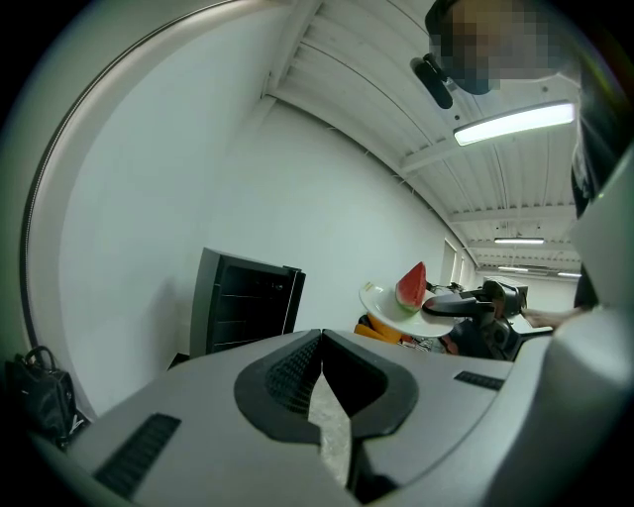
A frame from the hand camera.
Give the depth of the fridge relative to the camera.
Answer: About 83.3 cm
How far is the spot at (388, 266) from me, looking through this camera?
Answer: About 203.1 cm
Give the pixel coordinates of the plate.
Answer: (381, 302)
